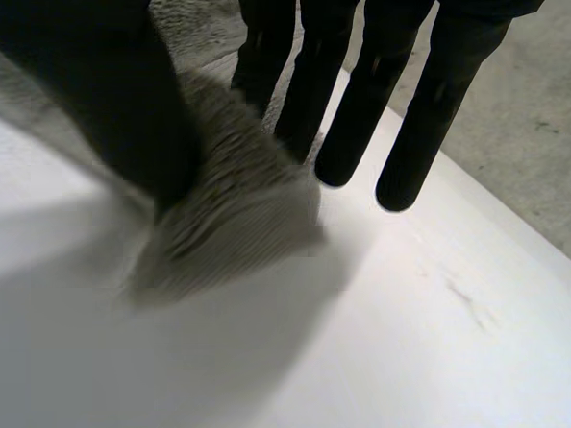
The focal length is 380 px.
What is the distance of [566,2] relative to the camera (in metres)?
0.47

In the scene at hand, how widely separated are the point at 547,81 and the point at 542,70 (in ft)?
0.05

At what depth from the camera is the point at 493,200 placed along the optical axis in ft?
1.79

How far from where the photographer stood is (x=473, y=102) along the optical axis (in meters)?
0.54

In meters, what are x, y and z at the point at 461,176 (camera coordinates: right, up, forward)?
(0.249, 0.054, 0.541)

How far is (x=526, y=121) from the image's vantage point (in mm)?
521

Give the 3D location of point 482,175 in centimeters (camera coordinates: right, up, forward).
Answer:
(28.9, 5.7, 56.2)

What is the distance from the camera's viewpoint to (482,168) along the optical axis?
56.1cm

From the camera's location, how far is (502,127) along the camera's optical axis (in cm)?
53.6

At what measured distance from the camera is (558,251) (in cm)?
53.3

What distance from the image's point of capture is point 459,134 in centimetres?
56.3

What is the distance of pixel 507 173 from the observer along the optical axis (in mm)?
547

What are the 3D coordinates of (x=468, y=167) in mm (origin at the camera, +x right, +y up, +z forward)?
(272, 69, 568)
